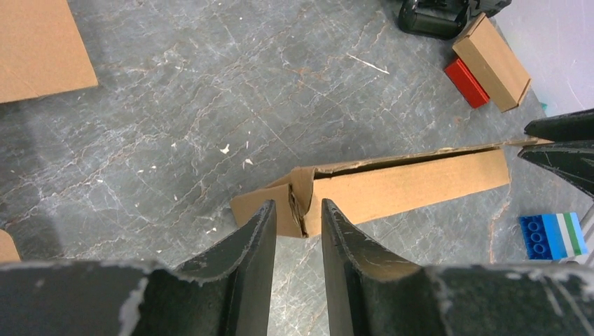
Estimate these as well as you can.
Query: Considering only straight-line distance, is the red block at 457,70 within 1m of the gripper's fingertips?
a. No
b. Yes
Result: b.
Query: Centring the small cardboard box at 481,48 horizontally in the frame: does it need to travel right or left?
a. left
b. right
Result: a.
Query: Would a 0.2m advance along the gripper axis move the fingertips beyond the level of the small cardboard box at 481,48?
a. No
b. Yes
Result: a.
